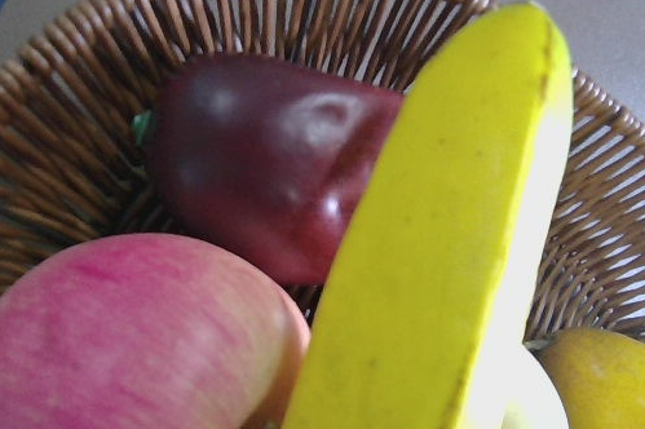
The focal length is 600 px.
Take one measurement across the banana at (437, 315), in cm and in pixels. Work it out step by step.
Physical size ≈ 3.2 cm
Edges: (327, 282), (520, 341)
Size in pixels = √((520 - 327)² + (341 - 282)²) = 202 px
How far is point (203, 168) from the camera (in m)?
0.144
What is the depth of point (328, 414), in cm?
9.5
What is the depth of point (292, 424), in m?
0.101
